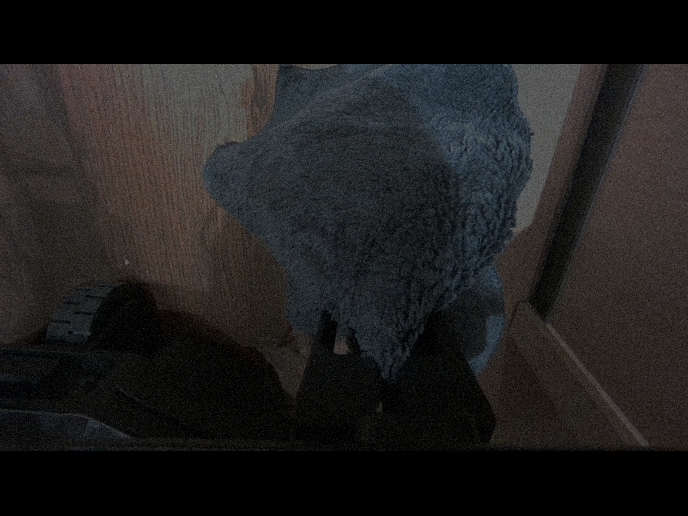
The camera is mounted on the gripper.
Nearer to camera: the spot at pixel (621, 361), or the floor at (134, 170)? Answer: The spot at pixel (621, 361).
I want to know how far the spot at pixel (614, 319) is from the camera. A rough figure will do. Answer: 353 mm.
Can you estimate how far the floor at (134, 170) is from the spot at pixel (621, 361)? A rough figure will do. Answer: 598 mm.
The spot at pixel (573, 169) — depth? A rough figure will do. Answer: 406 mm.
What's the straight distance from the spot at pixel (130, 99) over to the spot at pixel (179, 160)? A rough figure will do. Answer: 83 mm.
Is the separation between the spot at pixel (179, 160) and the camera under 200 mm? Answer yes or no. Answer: No.
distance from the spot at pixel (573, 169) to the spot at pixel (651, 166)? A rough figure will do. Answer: 99 mm.
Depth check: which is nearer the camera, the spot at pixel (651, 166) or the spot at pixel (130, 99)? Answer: The spot at pixel (651, 166).
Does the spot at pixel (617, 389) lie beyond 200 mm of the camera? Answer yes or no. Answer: Yes.
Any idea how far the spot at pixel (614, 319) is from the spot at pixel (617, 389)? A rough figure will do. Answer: 71 mm.
